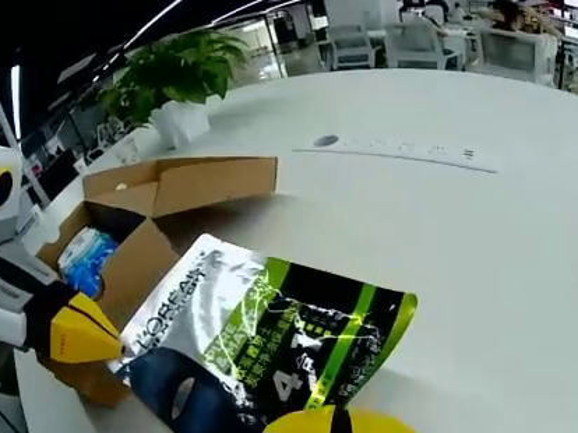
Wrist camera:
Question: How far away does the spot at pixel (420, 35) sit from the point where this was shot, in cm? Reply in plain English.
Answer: The distance from the camera to the spot at pixel (420, 35) is 202.6 cm.

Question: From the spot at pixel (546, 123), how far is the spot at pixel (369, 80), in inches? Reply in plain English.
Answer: The vector from the spot at pixel (546, 123) to the spot at pixel (369, 80) has a length of 19.6 in.

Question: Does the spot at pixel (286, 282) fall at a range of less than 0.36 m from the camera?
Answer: yep

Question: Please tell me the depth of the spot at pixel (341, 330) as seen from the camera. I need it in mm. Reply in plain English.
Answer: The camera sees the spot at pixel (341, 330) at a depth of 132 mm.

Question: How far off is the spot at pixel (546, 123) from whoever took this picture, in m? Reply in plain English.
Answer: The depth of the spot at pixel (546, 123) is 0.352 m.

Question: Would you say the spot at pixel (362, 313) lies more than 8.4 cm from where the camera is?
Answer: yep

